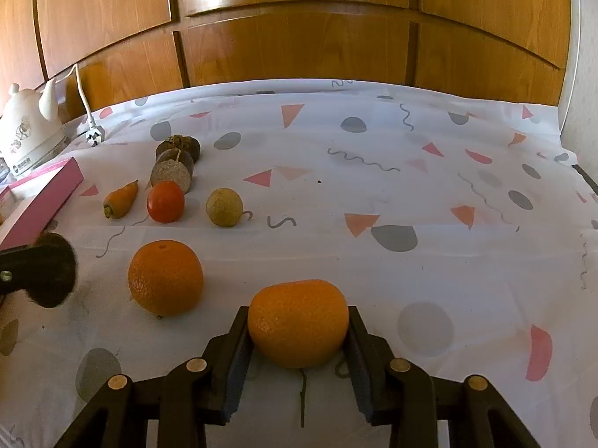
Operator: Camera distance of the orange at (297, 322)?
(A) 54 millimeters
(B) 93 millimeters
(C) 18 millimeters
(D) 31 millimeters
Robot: B
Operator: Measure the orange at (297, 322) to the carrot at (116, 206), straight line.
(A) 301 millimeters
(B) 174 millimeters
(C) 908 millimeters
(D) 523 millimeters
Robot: B
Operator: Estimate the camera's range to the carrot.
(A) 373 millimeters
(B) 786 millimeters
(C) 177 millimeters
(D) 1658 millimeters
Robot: C
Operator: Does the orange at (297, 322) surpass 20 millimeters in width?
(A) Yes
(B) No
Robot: A
